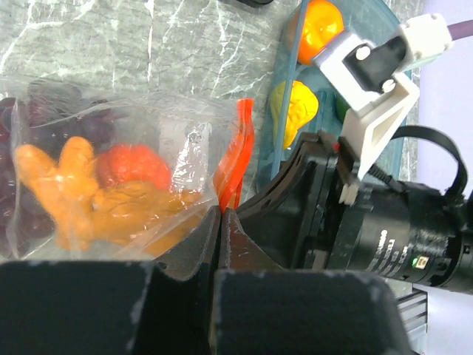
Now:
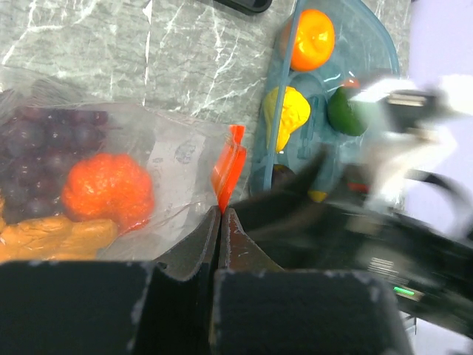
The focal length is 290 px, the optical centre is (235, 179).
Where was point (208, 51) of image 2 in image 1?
[213, 45]
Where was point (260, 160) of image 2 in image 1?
[267, 156]
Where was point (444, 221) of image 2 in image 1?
hidden
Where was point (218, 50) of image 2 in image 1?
[223, 44]
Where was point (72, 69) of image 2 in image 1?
[73, 66]
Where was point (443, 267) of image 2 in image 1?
moved
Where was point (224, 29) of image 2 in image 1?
[228, 22]
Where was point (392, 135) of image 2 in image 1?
moved
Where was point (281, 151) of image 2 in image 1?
[289, 147]
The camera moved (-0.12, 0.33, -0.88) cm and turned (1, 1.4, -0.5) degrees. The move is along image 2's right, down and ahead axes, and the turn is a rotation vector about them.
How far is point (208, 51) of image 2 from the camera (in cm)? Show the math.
In image 1: (213, 45)
Lens distortion: small
With the camera's turn undone = (213, 45) rotated by (-1, -1.4, 0.5) degrees = (207, 51)
Disparity in x = 207 - 208 = -1 px, too small to triangulate
Depth ≈ 37.2 cm
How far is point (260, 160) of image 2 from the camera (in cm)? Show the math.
In image 1: (267, 156)
Lens distortion: small
With the camera's turn undone = (267, 156) rotated by (-1, -1.4, 0.5) degrees = (260, 161)
Disparity in y = 161 - 160 = 1 px, too small to triangulate
Depth ≈ 38.8 cm
